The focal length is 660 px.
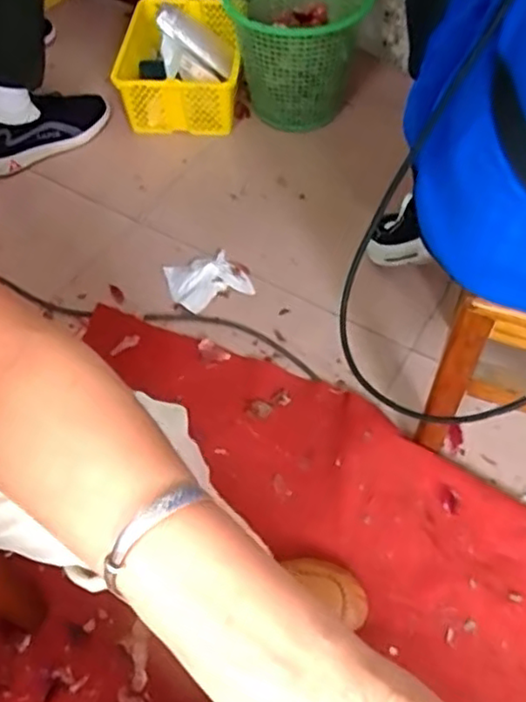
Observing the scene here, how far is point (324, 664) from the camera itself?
25.6cm

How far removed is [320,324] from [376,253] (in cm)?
14.4

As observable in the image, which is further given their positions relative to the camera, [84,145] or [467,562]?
[84,145]

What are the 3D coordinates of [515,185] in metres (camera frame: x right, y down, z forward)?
(0.182, -0.120, 0.468)

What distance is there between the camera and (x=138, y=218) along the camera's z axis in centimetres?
109.3

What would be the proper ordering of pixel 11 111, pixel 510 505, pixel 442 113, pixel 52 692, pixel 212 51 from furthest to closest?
pixel 212 51 > pixel 11 111 > pixel 510 505 > pixel 52 692 > pixel 442 113

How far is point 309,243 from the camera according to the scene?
1.04 metres

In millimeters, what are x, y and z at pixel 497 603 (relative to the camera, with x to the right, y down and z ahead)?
(262, 280, 740)

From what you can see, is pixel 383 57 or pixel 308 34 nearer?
pixel 308 34

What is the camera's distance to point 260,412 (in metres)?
0.88

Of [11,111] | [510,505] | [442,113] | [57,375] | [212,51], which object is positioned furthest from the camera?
[212,51]

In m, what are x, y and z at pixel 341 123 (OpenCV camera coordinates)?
(0.155, -0.450, 1.289)

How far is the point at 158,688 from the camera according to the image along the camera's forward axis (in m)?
0.69

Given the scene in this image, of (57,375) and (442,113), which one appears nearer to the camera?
(57,375)

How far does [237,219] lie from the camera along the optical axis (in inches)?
42.67

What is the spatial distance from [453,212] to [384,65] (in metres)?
0.93

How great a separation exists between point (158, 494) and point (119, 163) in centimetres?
96.6

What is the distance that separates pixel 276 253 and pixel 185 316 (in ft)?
0.58

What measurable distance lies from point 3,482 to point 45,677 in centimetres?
49.1

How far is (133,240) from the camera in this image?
1.07 m

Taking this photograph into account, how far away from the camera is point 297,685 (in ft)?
0.83

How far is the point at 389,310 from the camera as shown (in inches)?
37.61

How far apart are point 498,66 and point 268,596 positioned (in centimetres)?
37.5
